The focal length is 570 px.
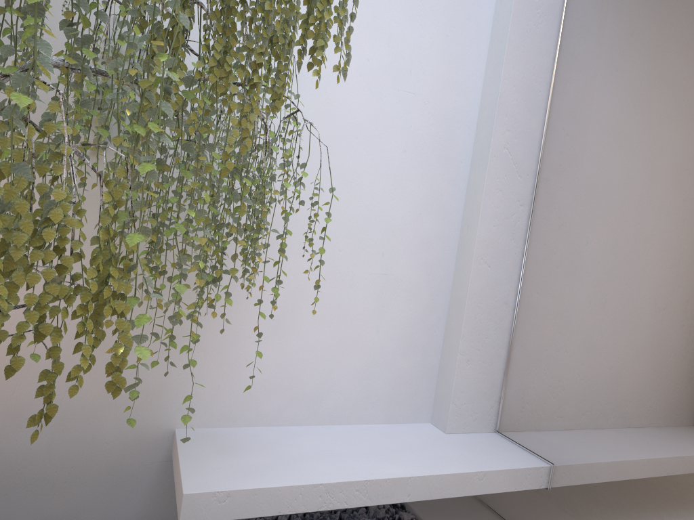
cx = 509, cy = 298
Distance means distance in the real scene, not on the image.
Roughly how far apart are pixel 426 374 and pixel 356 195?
967mm

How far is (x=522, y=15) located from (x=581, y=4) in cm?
29

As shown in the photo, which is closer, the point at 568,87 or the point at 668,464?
the point at 668,464

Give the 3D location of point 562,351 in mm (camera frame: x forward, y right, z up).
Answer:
(2597, 254, -243)

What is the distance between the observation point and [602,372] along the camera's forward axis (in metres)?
2.36

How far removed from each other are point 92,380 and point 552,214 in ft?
6.66

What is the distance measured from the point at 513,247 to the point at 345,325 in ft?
2.96

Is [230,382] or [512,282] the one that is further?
[512,282]

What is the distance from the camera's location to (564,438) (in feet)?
8.24

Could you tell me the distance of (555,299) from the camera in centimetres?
268

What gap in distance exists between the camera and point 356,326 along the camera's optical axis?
272 centimetres

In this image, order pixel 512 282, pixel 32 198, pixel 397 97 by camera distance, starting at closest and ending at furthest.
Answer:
pixel 32 198
pixel 397 97
pixel 512 282

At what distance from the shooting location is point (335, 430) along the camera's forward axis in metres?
2.64

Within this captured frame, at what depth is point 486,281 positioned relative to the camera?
9.35 feet

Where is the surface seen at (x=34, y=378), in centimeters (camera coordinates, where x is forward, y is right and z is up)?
(210, -173, -29)

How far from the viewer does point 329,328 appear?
8.69ft

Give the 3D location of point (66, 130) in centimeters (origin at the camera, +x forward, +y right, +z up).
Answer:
(90, -70, 27)

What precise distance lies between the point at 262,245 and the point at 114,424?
958 millimetres

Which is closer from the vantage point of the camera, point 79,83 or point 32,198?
point 32,198

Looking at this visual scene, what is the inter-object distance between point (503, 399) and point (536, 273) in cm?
68

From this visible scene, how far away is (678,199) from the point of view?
2124 mm

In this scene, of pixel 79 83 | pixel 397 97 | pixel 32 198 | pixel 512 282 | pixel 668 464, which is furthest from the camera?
pixel 512 282

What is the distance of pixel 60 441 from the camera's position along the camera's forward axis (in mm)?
2159
